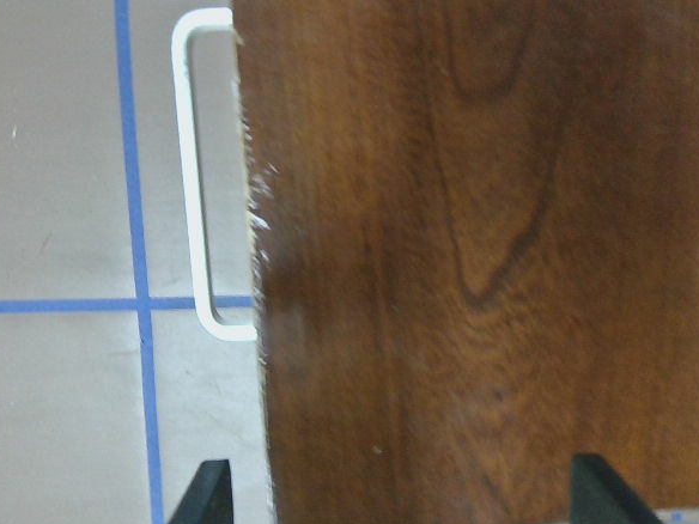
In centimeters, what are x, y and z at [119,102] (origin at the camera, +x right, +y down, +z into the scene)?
(-17.5, -12.1, 42.4)

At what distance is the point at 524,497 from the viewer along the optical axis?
269mm

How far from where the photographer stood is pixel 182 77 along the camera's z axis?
278 millimetres

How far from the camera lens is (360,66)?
0.231 metres

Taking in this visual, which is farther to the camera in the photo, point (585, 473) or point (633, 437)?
point (633, 437)

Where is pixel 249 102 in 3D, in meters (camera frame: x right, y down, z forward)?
(-0.041, -0.065, 0.228)

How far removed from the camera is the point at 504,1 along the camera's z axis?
0.234m

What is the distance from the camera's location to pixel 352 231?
0.790ft

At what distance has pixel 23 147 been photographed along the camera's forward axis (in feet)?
1.385

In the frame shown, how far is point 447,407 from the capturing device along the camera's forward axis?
0.845 ft

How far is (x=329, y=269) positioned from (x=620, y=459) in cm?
17.3

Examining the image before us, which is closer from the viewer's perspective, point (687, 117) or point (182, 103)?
point (687, 117)

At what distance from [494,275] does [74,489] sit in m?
0.409

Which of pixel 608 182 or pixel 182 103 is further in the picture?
pixel 182 103

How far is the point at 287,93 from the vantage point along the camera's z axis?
0.754ft

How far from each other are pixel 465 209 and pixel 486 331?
0.188 feet

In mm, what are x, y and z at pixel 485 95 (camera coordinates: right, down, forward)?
(58, -72, 239)

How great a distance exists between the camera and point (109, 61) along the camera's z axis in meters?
0.419

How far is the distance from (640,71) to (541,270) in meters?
0.097

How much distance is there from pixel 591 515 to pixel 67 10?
45.8 centimetres

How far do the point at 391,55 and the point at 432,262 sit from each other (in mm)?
90

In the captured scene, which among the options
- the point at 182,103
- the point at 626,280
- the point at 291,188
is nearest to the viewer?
the point at 291,188

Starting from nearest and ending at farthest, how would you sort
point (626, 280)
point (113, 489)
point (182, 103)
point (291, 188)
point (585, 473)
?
1. point (585, 473)
2. point (291, 188)
3. point (626, 280)
4. point (182, 103)
5. point (113, 489)
